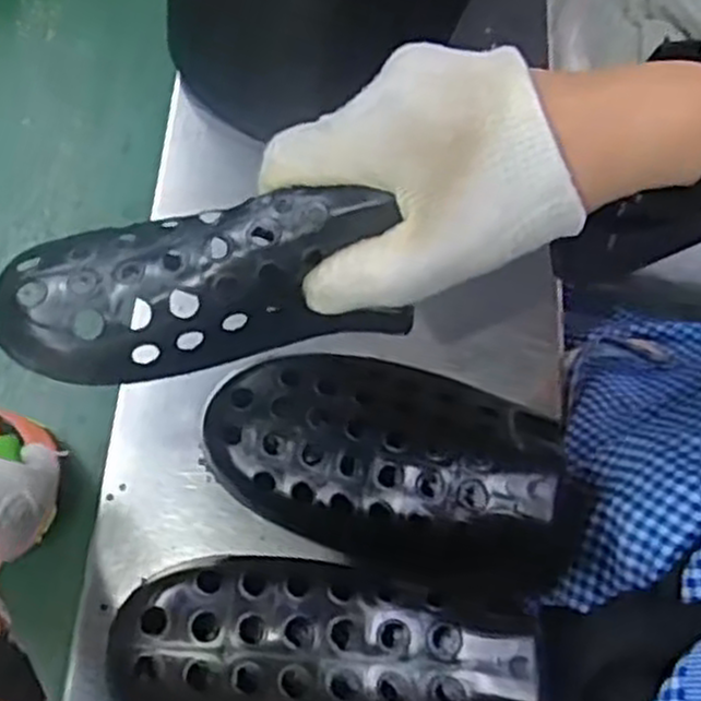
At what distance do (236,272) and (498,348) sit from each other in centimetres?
23.2

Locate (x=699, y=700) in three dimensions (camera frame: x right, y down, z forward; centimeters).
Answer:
(9.2, 9.4, 24.9)

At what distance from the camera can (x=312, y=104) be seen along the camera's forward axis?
45.1cm

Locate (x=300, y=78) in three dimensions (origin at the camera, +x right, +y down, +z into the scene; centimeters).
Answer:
(-2.7, -14.8, 43.7)

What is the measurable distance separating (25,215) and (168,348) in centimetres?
26.3

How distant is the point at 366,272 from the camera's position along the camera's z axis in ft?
0.895

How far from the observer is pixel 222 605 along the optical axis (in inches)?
11.43

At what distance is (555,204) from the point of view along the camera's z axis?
0.898ft

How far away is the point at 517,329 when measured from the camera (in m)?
0.473

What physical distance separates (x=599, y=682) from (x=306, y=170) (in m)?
0.204

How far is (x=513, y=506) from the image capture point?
317 millimetres

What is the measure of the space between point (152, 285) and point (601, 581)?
0.217 meters

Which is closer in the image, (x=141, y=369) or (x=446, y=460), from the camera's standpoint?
(x=141, y=369)

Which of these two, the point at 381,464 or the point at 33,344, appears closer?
the point at 33,344

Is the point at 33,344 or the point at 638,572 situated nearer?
the point at 33,344

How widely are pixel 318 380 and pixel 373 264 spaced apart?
9.8 centimetres

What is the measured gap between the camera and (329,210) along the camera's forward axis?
0.897ft

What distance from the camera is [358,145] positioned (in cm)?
26.3

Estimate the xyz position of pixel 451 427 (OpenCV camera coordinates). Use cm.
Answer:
(3.9, 3.0, 34.5)

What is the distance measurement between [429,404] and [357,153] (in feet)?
0.420

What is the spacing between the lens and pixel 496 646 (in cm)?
27.9
